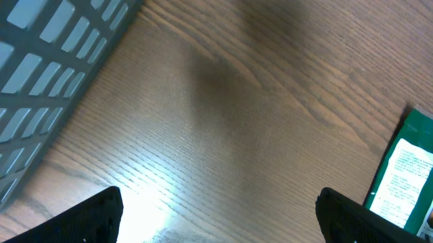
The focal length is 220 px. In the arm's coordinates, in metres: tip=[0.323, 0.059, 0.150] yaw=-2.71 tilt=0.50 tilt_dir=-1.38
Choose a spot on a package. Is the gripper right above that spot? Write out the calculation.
Package: at (406, 179)
Where the gripper would land: (199, 154)
Offset right in the image ≈ 0.255 m
Offset up in the image ≈ -0.032 m
Image right, in the arm's axes = (cos(yaw), sin(yaw)) = (cos(-2.71), sin(-2.71)) = (-0.908, -0.418)
Image up, in the arm's axes = (-sin(yaw), cos(yaw)) = (0.418, -0.908)
Move = offset right × image right + offset up × image up = 0.255 × (-0.908, -0.418) + (-0.032) × (0.418, -0.908) = (-0.245, -0.078) m
New position = tip + move = (0.323, 0.059) + (-0.245, -0.078) = (0.078, -0.019) m
Distance to move = √((-0.245)² + (-0.078)²) = 0.257 m
Lined up (within 0.02 m)? 0.257 ≥ 0.02, so no
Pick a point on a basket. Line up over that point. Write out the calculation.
Basket: at (47, 60)
Where the gripper would land: (199, 154)
Offset right in the image ≈ -0.102 m
Offset up in the image ≈ 0.072 m
Image right, in the arm's axes = (cos(yaw), sin(yaw)) = (cos(-2.71), sin(-2.71)) = (-0.908, -0.418)
Image up, in the arm's axes = (-sin(yaw), cos(yaw)) = (0.418, -0.908)
Move = offset right × image right + offset up × image up = -0.102 × (-0.908, -0.418) + 0.072 × (0.418, -0.908) = (0.123, -0.023) m
New position = tip + move = (0.323, 0.059) + (0.123, -0.023) = (0.446, 0.036) m
Distance to move = √(0.123² + (-0.023)²) = 0.125 m
Lined up before moving (within 0.02 m)? 0.125 ≥ 0.02, so no
